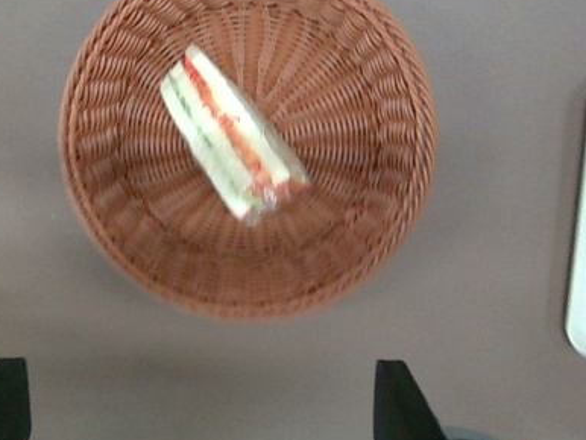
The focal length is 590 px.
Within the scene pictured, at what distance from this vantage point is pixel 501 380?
59.0cm

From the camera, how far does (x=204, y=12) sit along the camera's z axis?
463mm

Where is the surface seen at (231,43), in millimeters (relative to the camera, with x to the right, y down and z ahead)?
(-50, -145, 470)

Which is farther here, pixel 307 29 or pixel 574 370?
pixel 574 370

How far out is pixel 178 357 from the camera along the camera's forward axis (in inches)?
22.34

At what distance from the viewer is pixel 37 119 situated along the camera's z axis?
49.3 cm

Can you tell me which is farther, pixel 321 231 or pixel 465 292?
pixel 465 292

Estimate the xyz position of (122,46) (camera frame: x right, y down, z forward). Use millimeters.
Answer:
(-133, -136, 443)

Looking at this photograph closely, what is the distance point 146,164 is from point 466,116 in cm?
27.8

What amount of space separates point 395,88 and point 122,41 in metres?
0.216

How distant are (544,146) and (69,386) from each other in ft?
1.621

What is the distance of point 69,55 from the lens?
479mm

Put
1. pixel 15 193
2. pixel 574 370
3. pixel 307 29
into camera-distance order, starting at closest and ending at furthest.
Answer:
1. pixel 307 29
2. pixel 15 193
3. pixel 574 370

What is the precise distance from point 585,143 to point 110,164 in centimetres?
40.9

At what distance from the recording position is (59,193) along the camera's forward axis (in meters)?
0.514

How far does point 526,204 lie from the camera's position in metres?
0.538

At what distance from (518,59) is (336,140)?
0.549 ft

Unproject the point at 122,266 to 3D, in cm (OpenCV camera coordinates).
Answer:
(-14.1, 3.8, 47.9)

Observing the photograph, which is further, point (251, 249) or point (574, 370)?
point (574, 370)

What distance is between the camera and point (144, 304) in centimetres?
55.0

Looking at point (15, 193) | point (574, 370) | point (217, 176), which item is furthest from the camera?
point (574, 370)

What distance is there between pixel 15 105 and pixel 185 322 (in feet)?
0.818

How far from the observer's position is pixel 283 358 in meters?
0.573
